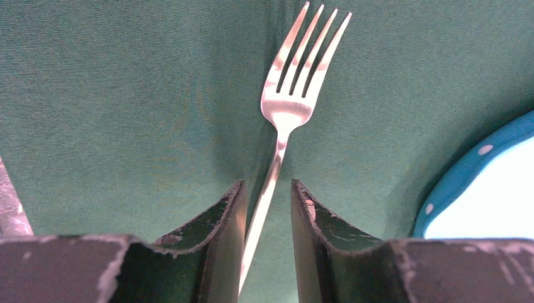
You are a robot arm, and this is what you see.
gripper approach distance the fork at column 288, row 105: 2cm
